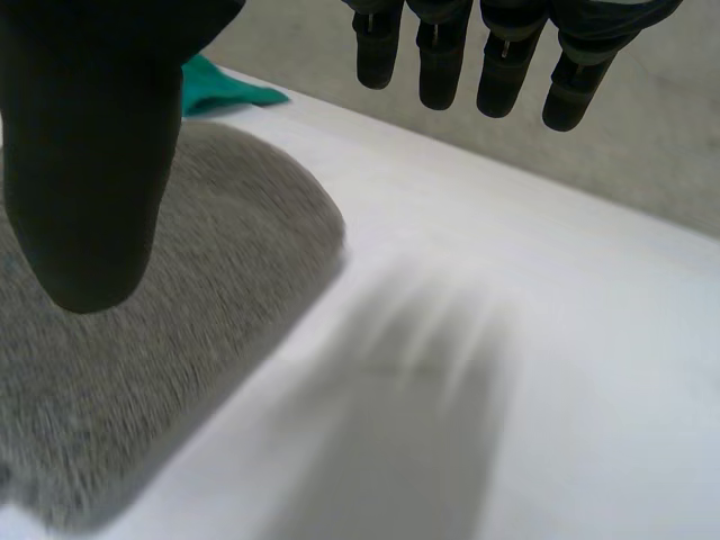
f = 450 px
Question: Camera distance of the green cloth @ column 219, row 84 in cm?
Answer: 53.8

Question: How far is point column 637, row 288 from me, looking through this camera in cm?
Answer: 37.6

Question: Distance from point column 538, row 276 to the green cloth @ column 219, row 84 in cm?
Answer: 42.8

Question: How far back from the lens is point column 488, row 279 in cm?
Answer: 33.1

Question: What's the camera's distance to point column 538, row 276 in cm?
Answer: 35.5

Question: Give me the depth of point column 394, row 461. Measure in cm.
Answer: 18.6

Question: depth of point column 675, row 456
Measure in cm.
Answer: 22.1

